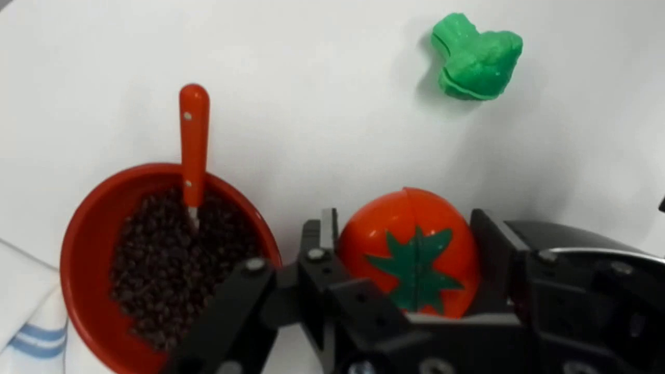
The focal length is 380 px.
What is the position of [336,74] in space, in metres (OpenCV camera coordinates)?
(0.002, -0.089, 0.296)

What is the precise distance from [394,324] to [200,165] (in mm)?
184

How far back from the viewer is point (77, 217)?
0.274m

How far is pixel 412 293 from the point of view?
0.463 feet

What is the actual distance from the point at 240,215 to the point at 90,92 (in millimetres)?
166

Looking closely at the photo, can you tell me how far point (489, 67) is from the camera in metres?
0.234

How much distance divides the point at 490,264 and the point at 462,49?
15.5cm

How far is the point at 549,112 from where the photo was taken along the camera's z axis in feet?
0.926

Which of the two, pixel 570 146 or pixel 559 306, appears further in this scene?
pixel 570 146

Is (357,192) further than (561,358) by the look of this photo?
Yes

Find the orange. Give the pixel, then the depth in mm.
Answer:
(431, 224), 144 mm

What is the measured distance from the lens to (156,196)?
295mm

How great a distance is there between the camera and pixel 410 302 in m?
0.142

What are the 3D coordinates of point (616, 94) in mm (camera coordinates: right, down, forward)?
(205, -67, 276)

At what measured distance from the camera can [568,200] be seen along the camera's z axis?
28.7 centimetres

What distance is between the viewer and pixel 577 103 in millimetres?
279

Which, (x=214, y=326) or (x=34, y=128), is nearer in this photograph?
(x=214, y=326)

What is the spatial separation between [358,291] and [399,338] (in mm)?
19
